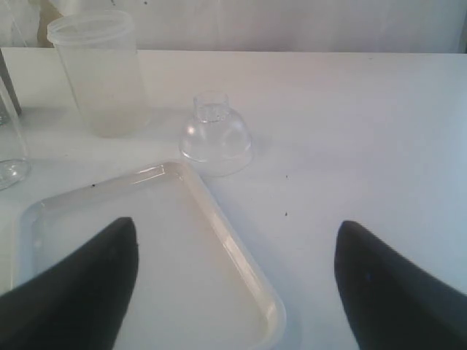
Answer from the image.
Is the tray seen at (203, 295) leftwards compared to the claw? yes
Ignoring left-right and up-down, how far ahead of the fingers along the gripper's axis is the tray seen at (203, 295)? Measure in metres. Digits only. 0.126
